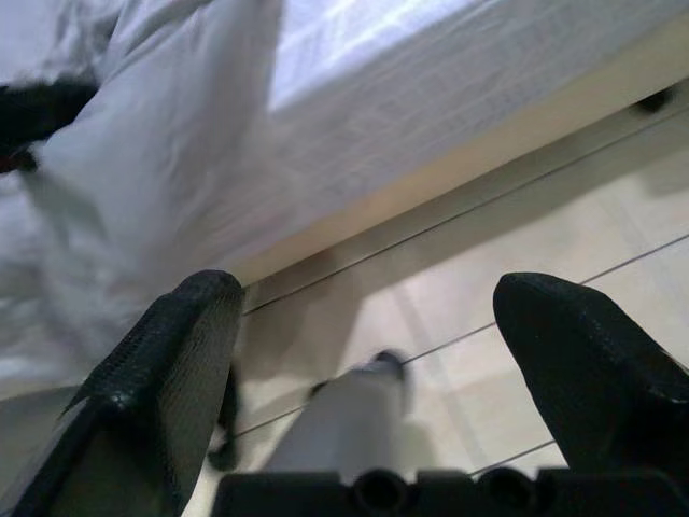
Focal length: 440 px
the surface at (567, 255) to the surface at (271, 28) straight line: 57.6 cm
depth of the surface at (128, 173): 32.8 cm
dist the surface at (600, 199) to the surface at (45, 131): 75.5 cm
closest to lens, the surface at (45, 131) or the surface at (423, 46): the surface at (45, 131)
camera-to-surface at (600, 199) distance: 71.2 cm
